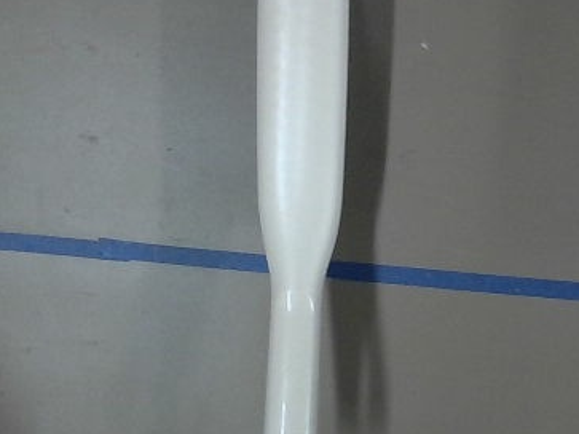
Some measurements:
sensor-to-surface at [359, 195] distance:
38 cm
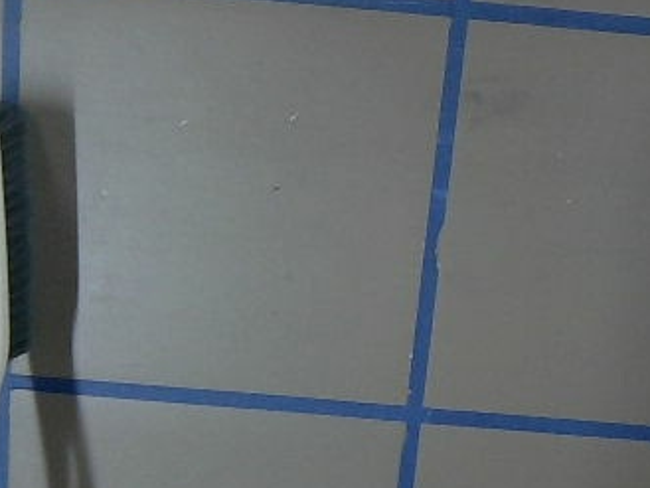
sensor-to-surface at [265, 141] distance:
52 cm
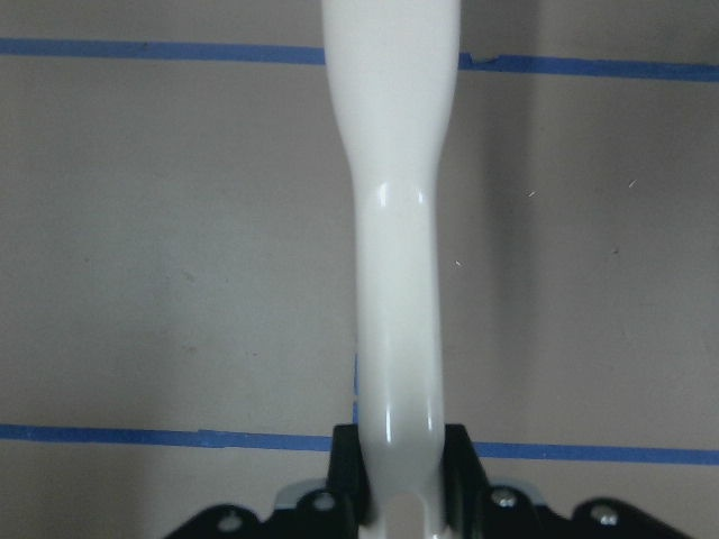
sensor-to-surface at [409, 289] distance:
15 cm
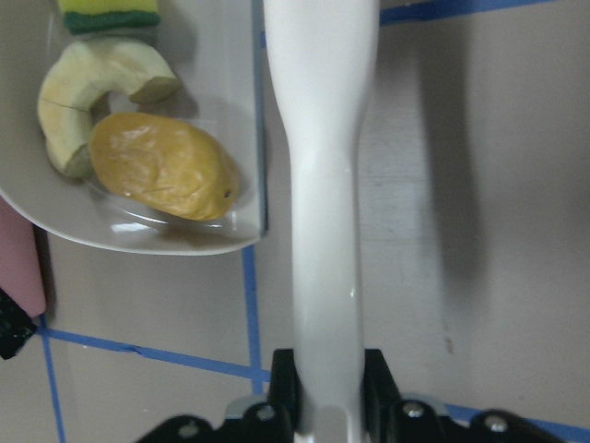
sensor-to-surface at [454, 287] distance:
25 cm
